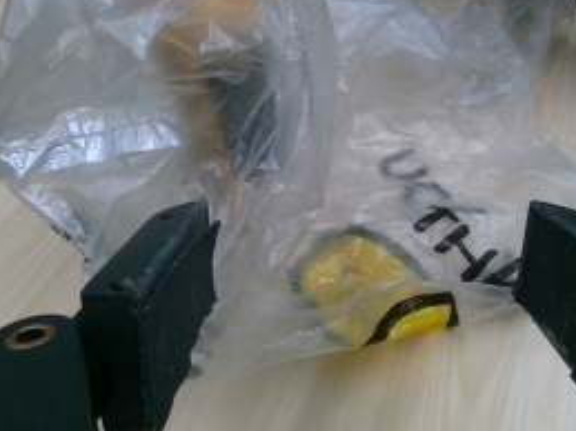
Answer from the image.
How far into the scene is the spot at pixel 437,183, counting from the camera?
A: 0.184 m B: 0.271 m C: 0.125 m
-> B
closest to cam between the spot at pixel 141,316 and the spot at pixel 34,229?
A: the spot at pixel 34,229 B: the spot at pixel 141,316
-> B
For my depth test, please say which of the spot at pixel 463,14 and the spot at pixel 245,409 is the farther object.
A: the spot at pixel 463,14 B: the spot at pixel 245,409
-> A
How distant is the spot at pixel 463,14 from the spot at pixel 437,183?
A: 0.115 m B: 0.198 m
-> A
